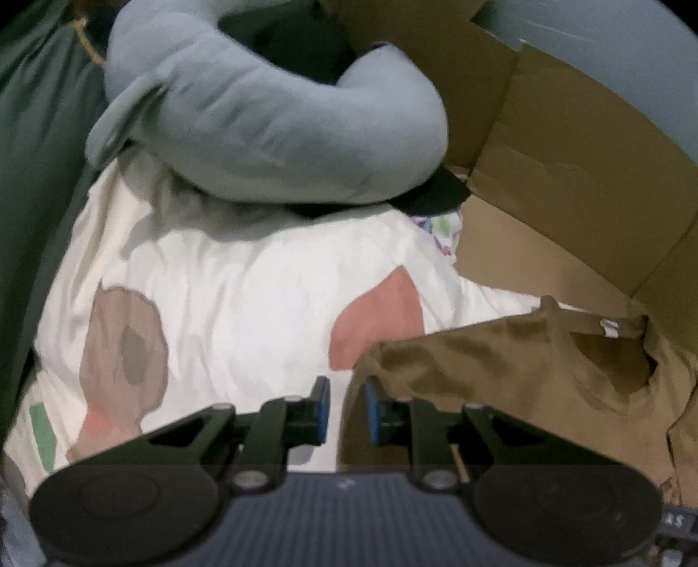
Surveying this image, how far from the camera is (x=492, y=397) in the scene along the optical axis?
20.0 cm

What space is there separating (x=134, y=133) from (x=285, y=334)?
5.80 inches

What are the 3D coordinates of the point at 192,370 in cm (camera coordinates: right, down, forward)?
(-8.8, 4.7, 16.1)

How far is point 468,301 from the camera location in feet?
0.867

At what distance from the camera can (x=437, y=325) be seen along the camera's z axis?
20.5 centimetres

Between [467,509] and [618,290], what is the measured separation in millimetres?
478

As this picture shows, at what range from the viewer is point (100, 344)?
15.9cm

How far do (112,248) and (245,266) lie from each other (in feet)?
0.327

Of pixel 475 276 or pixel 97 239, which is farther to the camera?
pixel 475 276

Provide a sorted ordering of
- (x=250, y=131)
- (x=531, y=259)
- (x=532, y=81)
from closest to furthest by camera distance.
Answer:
(x=250, y=131) → (x=532, y=81) → (x=531, y=259)

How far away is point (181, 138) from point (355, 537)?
17.6 centimetres

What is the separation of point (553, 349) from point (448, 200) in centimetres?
16.4

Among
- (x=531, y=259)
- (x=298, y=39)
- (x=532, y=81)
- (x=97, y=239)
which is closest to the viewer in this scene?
(x=97, y=239)

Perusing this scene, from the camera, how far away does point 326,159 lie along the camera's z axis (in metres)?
0.169

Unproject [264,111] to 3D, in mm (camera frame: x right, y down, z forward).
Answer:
(-42, -88, 143)

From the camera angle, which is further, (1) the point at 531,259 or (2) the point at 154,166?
(1) the point at 531,259

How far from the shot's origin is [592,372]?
0.220m

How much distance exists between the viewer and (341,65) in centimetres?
23.0

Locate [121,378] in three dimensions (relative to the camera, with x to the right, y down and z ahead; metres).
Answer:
(-0.142, 0.056, 0.159)

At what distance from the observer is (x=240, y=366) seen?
0.537 ft

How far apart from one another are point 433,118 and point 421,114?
0.056 ft

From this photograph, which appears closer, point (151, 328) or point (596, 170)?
point (151, 328)

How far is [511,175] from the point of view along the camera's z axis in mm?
358
